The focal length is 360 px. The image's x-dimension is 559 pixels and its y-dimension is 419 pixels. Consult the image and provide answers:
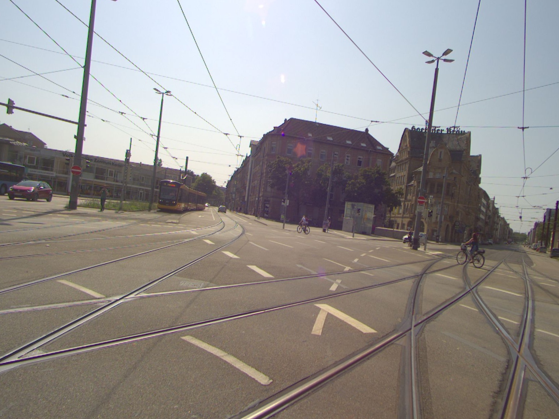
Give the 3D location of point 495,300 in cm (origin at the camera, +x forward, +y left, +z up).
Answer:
(877, -550, -222)

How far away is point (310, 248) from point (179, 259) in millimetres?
8316

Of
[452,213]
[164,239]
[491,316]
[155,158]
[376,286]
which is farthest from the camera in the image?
[452,213]

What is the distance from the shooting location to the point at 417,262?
17035 millimetres

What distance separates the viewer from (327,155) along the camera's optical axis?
6875cm

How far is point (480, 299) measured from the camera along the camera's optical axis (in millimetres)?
8776

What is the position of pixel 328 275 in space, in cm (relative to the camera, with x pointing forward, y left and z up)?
(966, -134, -175)

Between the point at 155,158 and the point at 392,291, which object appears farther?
the point at 155,158

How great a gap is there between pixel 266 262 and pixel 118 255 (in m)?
3.99

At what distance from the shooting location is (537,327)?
634 centimetres

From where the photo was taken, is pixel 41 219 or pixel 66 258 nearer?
pixel 66 258

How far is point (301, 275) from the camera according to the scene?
8983 millimetres

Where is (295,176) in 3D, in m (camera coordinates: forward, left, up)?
(55.73, -2.63, 5.00)

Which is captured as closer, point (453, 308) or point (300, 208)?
point (453, 308)

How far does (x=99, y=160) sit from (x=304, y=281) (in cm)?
7174

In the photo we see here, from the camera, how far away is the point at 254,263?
389 inches

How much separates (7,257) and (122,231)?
7.67 meters

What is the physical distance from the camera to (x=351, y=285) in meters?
8.49

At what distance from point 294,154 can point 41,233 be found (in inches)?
2295

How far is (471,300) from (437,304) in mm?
1690

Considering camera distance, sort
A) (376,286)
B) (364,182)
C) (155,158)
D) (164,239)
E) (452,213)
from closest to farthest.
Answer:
(376,286), (164,239), (155,158), (364,182), (452,213)

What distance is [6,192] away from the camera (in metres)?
33.4

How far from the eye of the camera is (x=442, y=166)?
7734 centimetres
